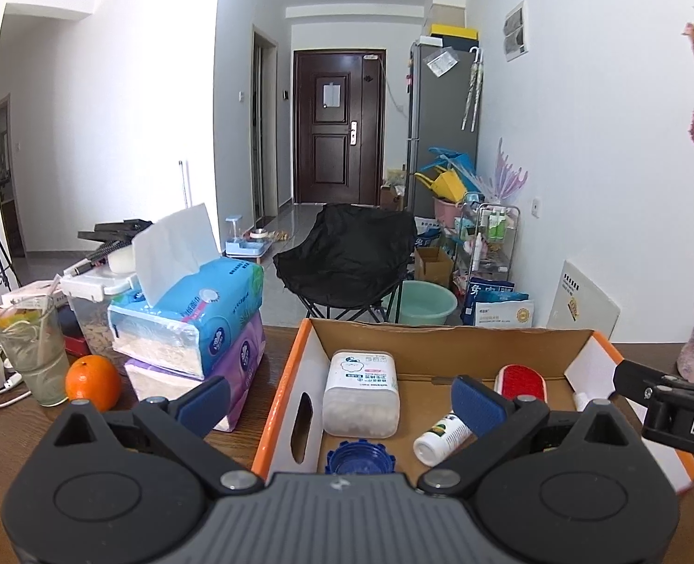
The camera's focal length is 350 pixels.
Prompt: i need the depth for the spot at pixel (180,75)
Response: 2.046 m

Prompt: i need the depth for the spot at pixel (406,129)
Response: 4.085 m

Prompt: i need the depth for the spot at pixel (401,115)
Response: 4.020 m

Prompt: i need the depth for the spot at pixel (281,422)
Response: 0.222 m

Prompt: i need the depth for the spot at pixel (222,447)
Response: 0.268 m

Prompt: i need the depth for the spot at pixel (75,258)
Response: 2.709 m

